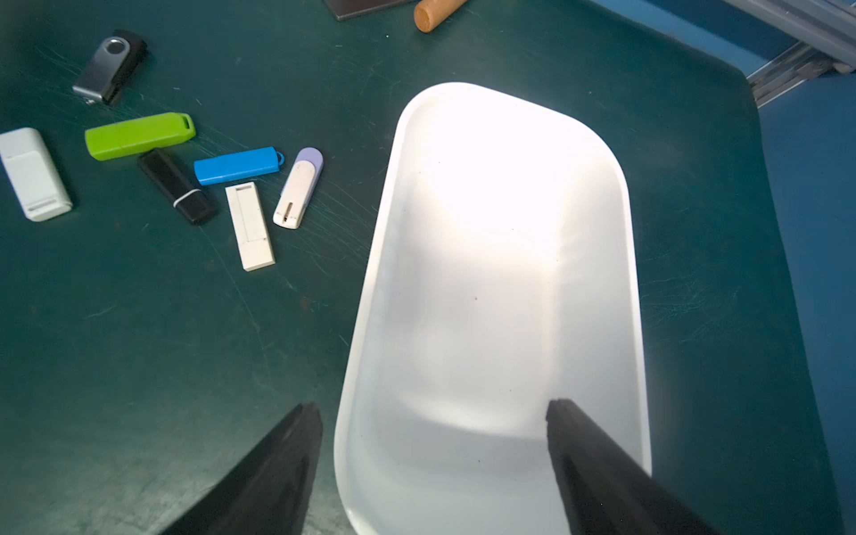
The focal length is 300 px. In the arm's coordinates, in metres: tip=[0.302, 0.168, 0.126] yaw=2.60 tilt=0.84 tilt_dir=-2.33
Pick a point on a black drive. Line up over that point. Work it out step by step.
Black drive: at (178, 186)
Spot straight below the gripper: (386, 400)
Gap right in the picture: about -0.149 m
Gap up in the picture: about 0.126 m
Picture right, in the arm's axes = (cos(yaw), sin(yaw)) = (cos(2.60), sin(2.60)) = (-0.857, 0.516)
Picture up, in the arm's axes = (-sin(yaw), cos(yaw)) = (-0.516, -0.857)
Move = gap right * picture right + gap up * picture up = -0.149 * (-0.857, 0.516) + 0.126 * (-0.516, -0.857) = (0.063, -0.185) m
Goal = tip + move = (0.302, 0.168) + (0.063, -0.185) = (0.365, -0.017) m
Length of the move = sqrt(0.063^2 + (-0.185)^2) = 0.195 m
Lined up before moving (within 0.02 m)? 0.195 >= 0.02, so no
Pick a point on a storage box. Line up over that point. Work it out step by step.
Storage box: at (486, 301)
Spot straight below the gripper: (386, 400)
Gap right in the picture: about 0.076 m
Gap up in the picture: about 0.068 m
Picture right, in the arm's axes = (cos(yaw), sin(yaw)) = (cos(2.60), sin(2.60)) = (-0.857, 0.516)
Picture up, in the arm's axes = (-sin(yaw), cos(yaw)) = (-0.516, -0.857)
Move = gap right * picture right + gap up * picture up = 0.076 * (-0.857, 0.516) + 0.068 * (-0.516, -0.857) = (-0.100, -0.019) m
Goal = tip + move = (0.302, 0.168) + (-0.100, -0.019) = (0.202, 0.149) m
Length of the move = sqrt((-0.100)^2 + (-0.019)^2) = 0.102 m
Lined up before moving (within 0.02 m)? 0.102 >= 0.02, so no
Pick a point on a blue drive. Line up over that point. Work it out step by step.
Blue drive: at (237, 165)
Spot straight below the gripper: (386, 400)
Gap right in the picture: about -0.118 m
Gap up in the picture: about 0.147 m
Picture right, in the arm's axes = (cos(yaw), sin(yaw)) = (cos(2.60), sin(2.60)) = (-0.857, 0.516)
Picture up, in the arm's axes = (-sin(yaw), cos(yaw)) = (-0.516, -0.857)
Move = gap right * picture right + gap up * picture up = -0.118 * (-0.857, 0.516) + 0.147 * (-0.516, -0.857) = (0.025, -0.187) m
Goal = tip + move = (0.302, 0.168) + (0.025, -0.187) = (0.327, -0.019) m
Length of the move = sqrt(0.025^2 + (-0.187)^2) = 0.189 m
Lined up before moving (within 0.02 m)? 0.189 >= 0.02, so no
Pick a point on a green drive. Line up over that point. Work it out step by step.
Green drive: at (138, 134)
Spot straight below the gripper: (386, 400)
Gap right in the picture: about -0.181 m
Gap up in the picture: about 0.157 m
Picture right, in the arm's axes = (cos(yaw), sin(yaw)) = (cos(2.60), sin(2.60)) = (-0.857, 0.516)
Picture up, in the arm's axes = (-sin(yaw), cos(yaw)) = (-0.516, -0.857)
Move = gap right * picture right + gap up * picture up = -0.181 * (-0.857, 0.516) + 0.157 * (-0.516, -0.857) = (0.074, -0.228) m
Goal = tip + move = (0.302, 0.168) + (0.074, -0.228) = (0.376, -0.060) m
Length of the move = sqrt(0.074^2 + (-0.228)^2) = 0.240 m
Lined up before moving (within 0.02 m)? 0.240 >= 0.02, so no
